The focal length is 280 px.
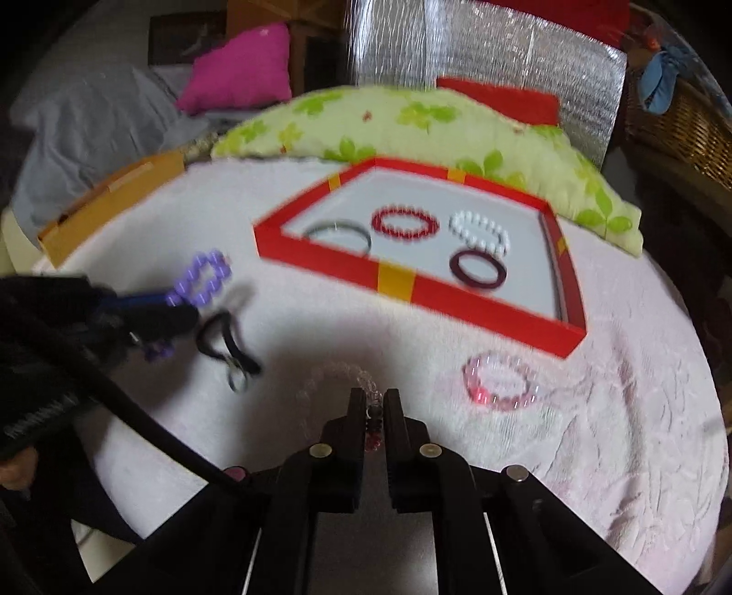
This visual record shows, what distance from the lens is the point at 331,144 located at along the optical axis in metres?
0.42

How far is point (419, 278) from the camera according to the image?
176 mm

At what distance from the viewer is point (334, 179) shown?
11.85 inches

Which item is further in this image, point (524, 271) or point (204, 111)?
point (204, 111)

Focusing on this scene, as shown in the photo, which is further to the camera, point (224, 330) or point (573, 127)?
point (573, 127)

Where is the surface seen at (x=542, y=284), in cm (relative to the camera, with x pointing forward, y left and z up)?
(22.0, -15.6, 3.4)

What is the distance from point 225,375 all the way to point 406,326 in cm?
11.9

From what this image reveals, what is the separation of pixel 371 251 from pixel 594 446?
0.22m

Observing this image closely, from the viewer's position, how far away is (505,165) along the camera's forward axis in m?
0.35

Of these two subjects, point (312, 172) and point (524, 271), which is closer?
point (524, 271)

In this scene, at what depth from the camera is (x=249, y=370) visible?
148 millimetres

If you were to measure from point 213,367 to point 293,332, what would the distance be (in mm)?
57

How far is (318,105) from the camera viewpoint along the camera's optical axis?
1.379 ft

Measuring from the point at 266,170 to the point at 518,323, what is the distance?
0.45 meters

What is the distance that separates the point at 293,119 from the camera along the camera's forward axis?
0.42m

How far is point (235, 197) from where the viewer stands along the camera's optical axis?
32.7 cm

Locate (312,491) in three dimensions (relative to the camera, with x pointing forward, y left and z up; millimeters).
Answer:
(65, 16, -45)
